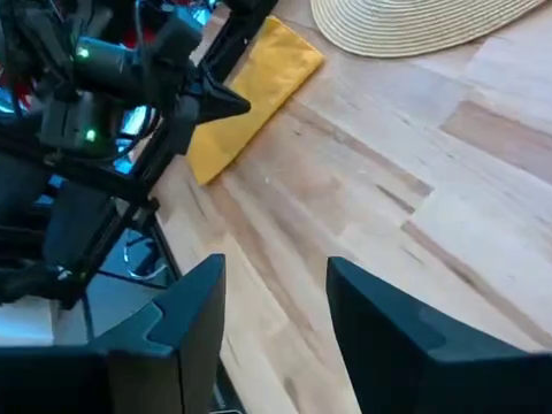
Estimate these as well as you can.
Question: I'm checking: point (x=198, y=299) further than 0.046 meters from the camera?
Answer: yes

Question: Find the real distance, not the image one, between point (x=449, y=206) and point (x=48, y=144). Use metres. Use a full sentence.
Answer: From point (x=449, y=206) to point (x=48, y=144) it is 0.369 meters.

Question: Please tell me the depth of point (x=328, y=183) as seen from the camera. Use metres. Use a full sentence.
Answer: Point (x=328, y=183) appears at a camera distance of 0.391 meters.

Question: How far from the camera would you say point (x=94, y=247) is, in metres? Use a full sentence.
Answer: The distance from the camera to point (x=94, y=247) is 0.709 meters.

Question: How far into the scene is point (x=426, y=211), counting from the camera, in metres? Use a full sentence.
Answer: From the lens, point (x=426, y=211) is about 0.316 meters away.

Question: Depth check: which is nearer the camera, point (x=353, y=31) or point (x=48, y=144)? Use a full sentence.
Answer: Comparing point (x=353, y=31) and point (x=48, y=144), the smaller distance from the camera belongs to point (x=48, y=144).

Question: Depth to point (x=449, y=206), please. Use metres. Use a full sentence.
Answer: The estimated depth of point (x=449, y=206) from the camera is 0.306 meters.

